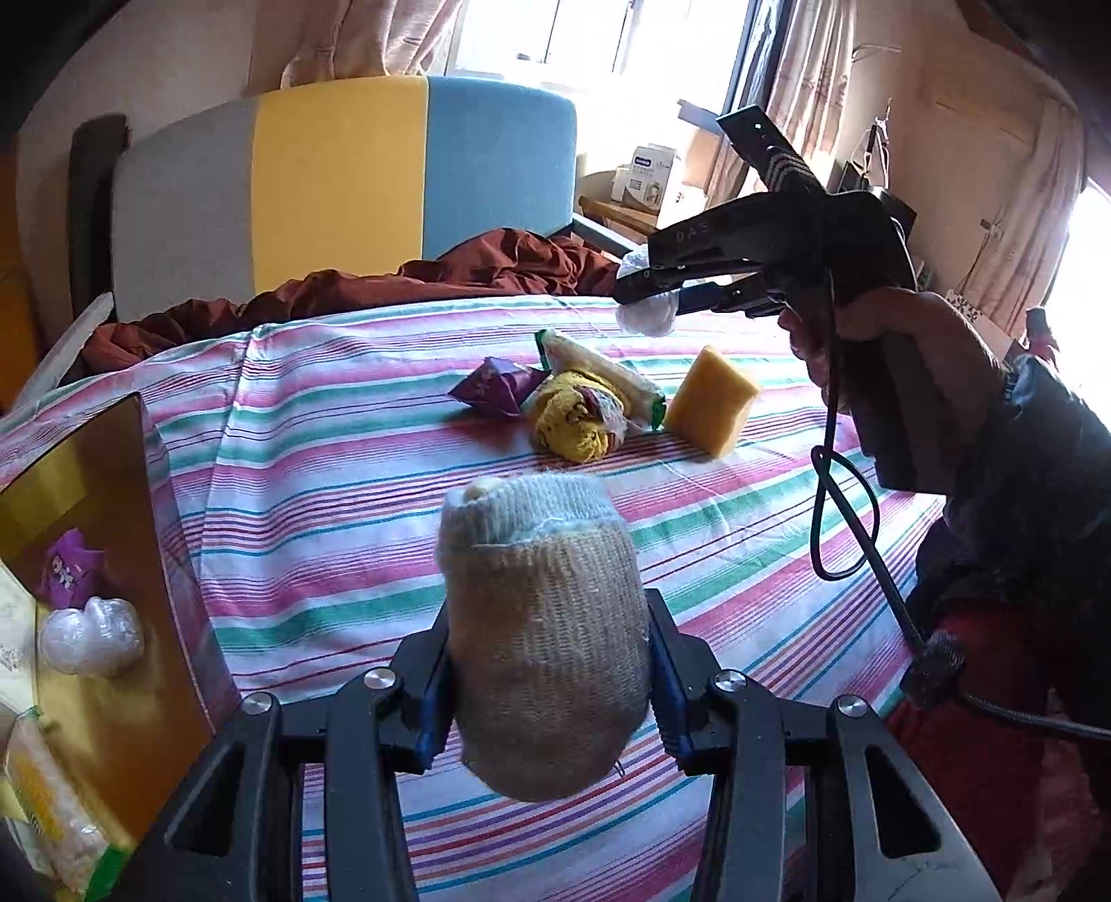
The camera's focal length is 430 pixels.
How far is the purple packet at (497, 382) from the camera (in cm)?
30.8
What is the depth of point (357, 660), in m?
0.16
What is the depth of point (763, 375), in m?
0.45
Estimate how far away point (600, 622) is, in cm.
8.7
